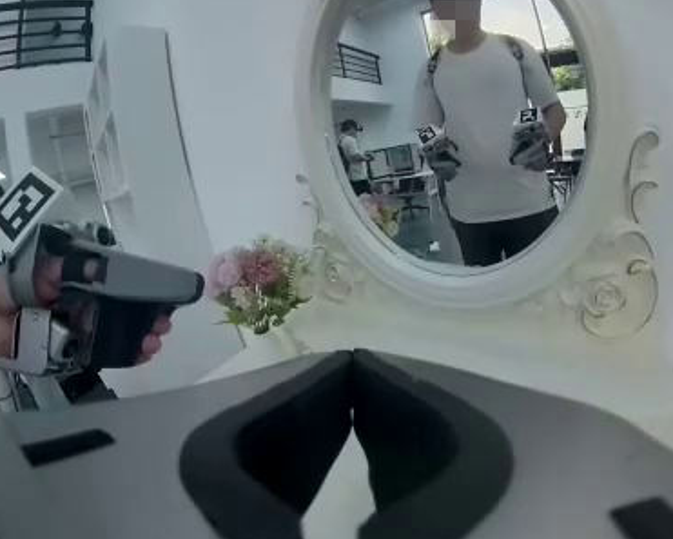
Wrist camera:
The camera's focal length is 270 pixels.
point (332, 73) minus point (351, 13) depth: 8cm
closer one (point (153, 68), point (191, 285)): point (191, 285)
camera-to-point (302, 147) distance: 51cm
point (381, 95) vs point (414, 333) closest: point (381, 95)
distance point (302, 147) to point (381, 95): 19cm
